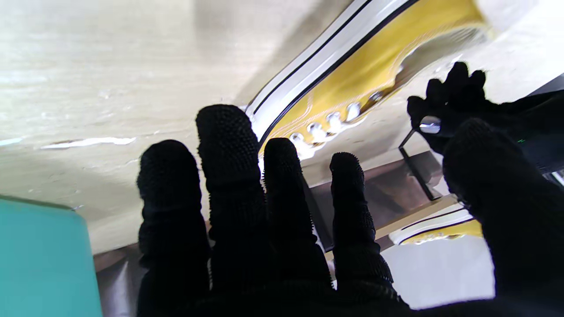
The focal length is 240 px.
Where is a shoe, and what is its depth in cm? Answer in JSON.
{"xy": [388, 36], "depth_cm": 15.3}
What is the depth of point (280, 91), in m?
0.20
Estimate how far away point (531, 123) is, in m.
0.18
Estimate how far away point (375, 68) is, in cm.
16.4
